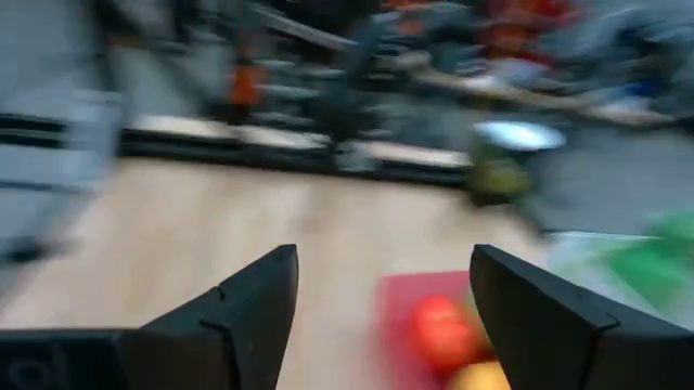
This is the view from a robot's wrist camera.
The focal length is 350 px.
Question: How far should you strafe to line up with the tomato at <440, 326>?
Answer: 2.9 inches to the right

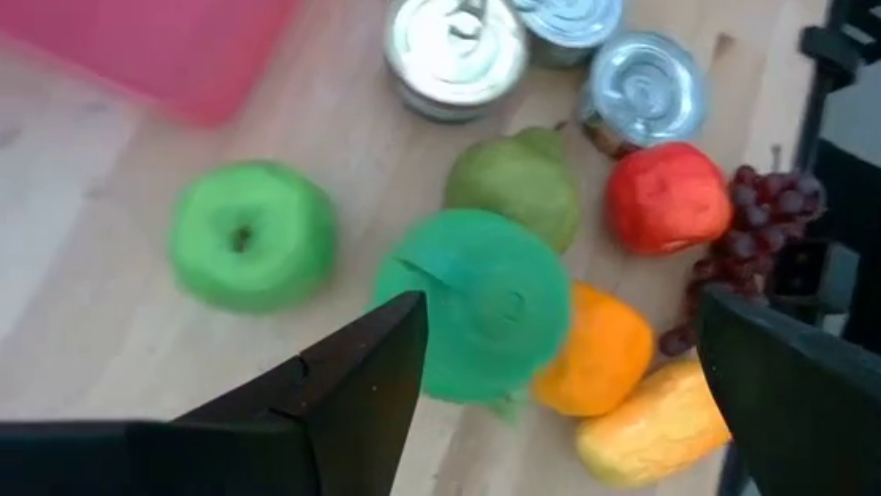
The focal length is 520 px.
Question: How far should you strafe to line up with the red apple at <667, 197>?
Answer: 3.1 inches to the right

